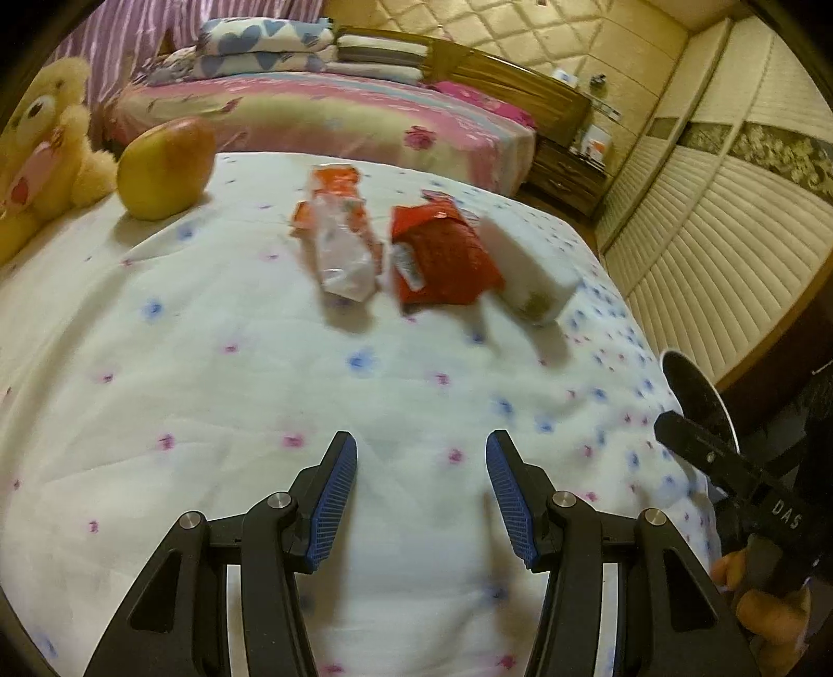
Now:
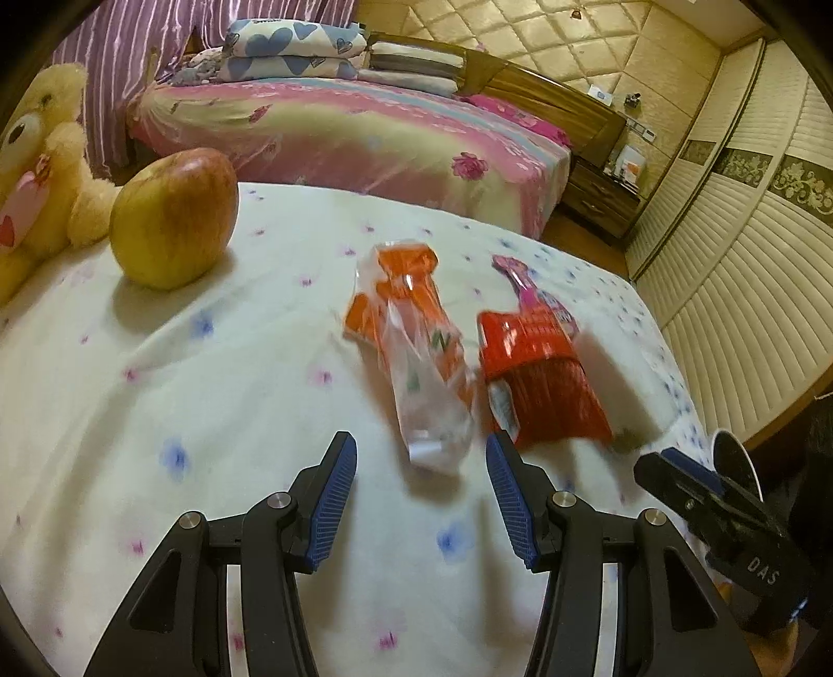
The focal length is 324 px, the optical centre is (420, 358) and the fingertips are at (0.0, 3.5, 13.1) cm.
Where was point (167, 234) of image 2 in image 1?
[165, 169]
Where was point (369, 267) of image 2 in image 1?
[309, 185]
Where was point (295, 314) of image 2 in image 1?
[255, 225]
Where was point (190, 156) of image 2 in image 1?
[181, 120]
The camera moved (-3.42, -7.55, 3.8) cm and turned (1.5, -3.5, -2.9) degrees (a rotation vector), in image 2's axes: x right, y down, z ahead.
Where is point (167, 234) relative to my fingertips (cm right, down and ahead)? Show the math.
Same point in image 1: (165, 169)
Lens distortion: too large to triangulate
Estimated depth ≈ 12.5 cm
Right of the camera ≈ -13.8 cm
Down from the camera ≈ -6.7 cm
Offset = (right, down, depth) − fingertips = (-13.8, -6.7, 12.5) − (0.0, 3.5, 13.1) = (-13.8, -10.2, -0.6) cm
Between the fingers? no
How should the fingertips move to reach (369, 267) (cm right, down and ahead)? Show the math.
Same point in image 1: (309, 185)
Lens distortion: too large to triangulate
Estimated depth ≈ 15.9 cm
Right of the camera ≈ -2.6 cm
Down from the camera ≈ -4.6 cm
Offset = (right, down, depth) − fingertips = (-2.6, -4.6, 15.9) − (0.0, 3.5, 13.1) = (-2.6, -8.1, 2.8) cm
Between the fingers? no
